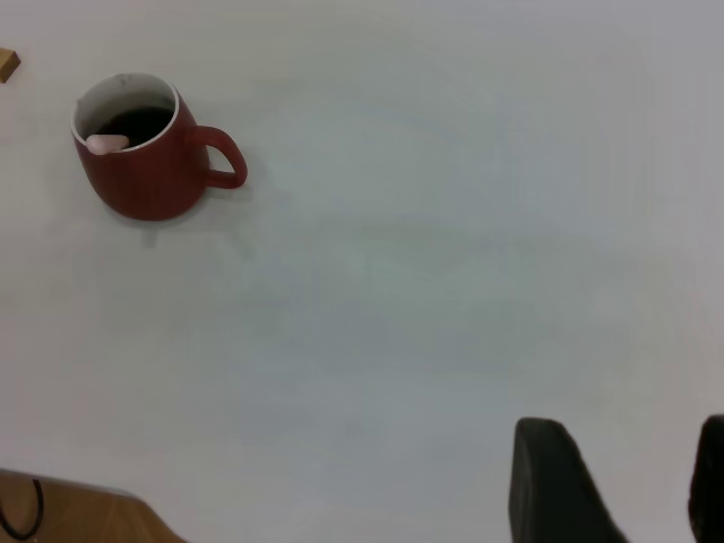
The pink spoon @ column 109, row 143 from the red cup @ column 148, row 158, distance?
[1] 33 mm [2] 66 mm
1

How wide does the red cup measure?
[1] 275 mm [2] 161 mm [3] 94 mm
3

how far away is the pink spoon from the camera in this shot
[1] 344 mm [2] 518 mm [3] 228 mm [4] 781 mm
2

